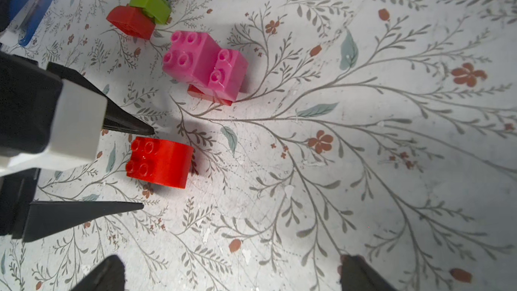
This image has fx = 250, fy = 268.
> fingertips to the pink block located at (204,66), forward component along the gripper's axis only? In mm, please. Answer in a sentence.
Projected onto the approach axis, the distance from the fingertips to the pink block located at (204,66) comes to 119 millimeters.
> The pink block located at (204,66) is the target. How far do I shift sideways and vertically to align? In mm, please. Answer in a sentence.
Lining the jaws up with the pink block located at (204,66) requires a translation of 24 millimeters left and 43 millimeters up.
